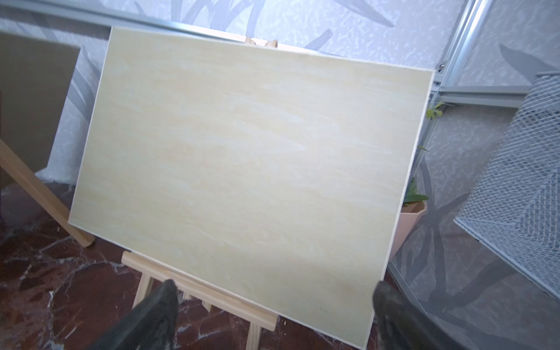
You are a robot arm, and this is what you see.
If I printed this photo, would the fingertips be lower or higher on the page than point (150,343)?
higher
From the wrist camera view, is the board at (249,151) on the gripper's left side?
yes
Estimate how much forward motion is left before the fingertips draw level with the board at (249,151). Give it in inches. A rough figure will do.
7 inches
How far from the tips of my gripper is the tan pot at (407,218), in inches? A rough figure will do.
12 inches
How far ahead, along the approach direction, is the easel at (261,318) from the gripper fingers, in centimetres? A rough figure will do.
7 centimetres
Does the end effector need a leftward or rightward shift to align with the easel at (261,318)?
left
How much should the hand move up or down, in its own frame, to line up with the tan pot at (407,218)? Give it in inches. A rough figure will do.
down by 4 inches
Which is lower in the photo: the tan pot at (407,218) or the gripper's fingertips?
the gripper's fingertips
